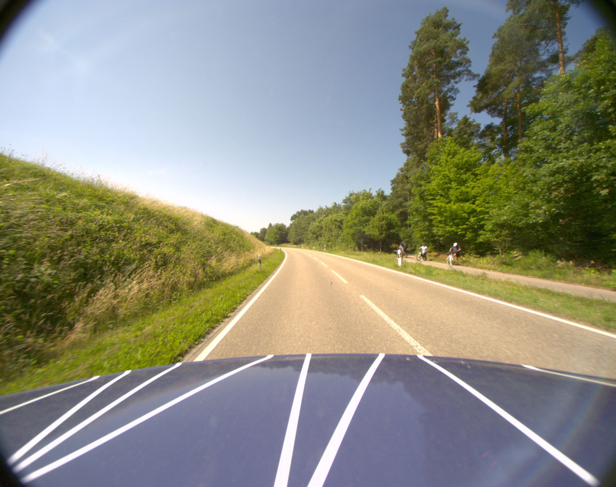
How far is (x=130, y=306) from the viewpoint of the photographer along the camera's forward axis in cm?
490

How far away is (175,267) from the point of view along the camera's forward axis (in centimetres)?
815

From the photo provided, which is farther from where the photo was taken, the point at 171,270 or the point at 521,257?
the point at 521,257

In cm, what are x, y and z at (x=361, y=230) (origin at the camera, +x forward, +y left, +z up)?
(3639, -877, 254)

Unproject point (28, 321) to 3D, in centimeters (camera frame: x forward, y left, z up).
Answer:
(371, 481, -129)

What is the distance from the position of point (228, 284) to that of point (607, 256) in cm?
1895

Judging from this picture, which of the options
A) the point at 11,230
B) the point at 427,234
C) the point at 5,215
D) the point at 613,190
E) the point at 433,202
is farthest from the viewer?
the point at 427,234

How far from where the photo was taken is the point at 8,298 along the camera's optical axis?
140 inches

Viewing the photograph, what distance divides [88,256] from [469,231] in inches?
882

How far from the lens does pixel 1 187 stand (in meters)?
5.77

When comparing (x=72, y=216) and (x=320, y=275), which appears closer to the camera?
(x=72, y=216)

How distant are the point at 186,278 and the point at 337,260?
14189 mm

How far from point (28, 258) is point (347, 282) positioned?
8840 millimetres

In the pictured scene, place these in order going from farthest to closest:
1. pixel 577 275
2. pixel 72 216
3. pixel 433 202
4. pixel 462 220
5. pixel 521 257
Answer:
pixel 433 202
pixel 462 220
pixel 521 257
pixel 577 275
pixel 72 216

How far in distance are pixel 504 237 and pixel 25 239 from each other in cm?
2225

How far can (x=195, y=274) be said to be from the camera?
8.55 m

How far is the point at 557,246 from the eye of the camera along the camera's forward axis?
12738 millimetres

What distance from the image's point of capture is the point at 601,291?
8244mm

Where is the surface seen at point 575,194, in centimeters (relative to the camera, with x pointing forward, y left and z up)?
(869, -1070, 208)

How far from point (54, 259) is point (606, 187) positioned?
55.0 ft

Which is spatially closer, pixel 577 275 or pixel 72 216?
pixel 72 216

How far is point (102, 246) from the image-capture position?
652 cm

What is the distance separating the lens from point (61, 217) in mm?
5780
